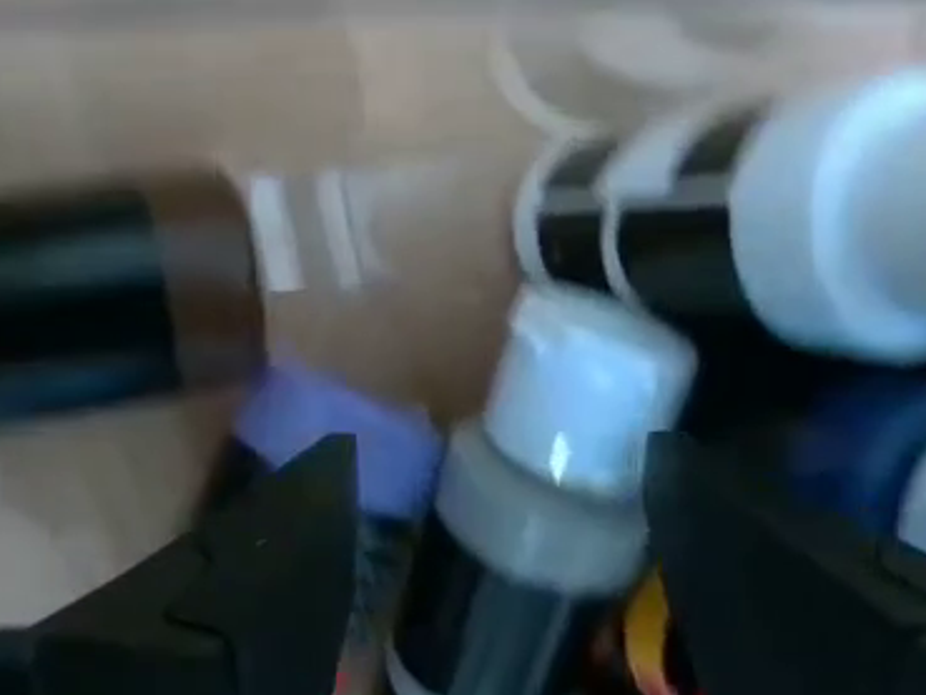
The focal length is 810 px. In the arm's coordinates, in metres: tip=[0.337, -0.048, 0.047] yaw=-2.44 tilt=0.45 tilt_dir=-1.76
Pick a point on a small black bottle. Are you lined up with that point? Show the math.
Small black bottle: at (530, 528)
Where the gripper would land: (495, 463)
Offset right in the picture ≈ 0.004 m
Offset up in the picture ≈ -0.008 m
Picture right, in the arm's axes = (cos(yaw), sin(yaw)) = (cos(-2.44), sin(-2.44)) = (-0.764, -0.645)
Picture up, in the arm's axes = (-sin(yaw), cos(yaw)) = (0.645, -0.764)
Move = offset right × picture right + offset up × picture up = 0.004 × (-0.764, -0.645) + (-0.008) × (0.645, -0.764) = (-0.008, 0.004) m
Target = tip + move = (0.337, -0.048) + (-0.008, 0.004) = (0.329, -0.044) m
Length of the move = √((-0.008)² + 0.004²) = 0.009 m
Lined up (within 0.02 m)? 0.009 < 0.02, so yes
